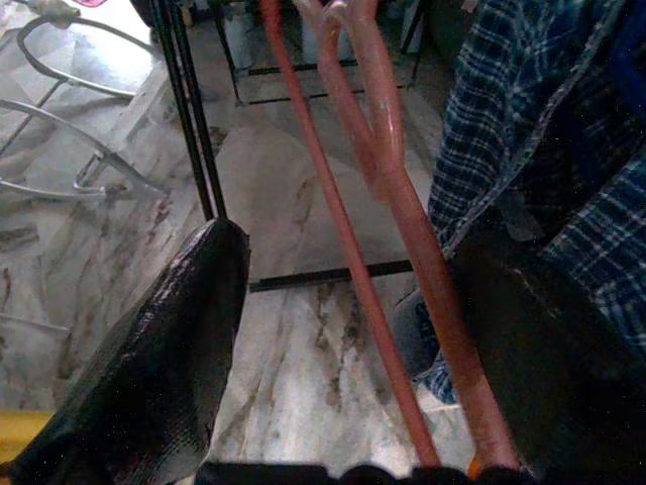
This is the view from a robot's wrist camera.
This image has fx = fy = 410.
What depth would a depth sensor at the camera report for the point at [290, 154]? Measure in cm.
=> 105.0 cm
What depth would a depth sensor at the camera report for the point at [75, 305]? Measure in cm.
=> 85.1 cm
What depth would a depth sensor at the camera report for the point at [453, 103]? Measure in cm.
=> 30.9 cm
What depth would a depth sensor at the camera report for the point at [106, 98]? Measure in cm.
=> 118.8 cm
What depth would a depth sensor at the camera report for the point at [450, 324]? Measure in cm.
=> 9.3 cm
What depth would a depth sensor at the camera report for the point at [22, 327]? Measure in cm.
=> 82.7 cm
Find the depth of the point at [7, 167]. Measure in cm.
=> 105.5 cm
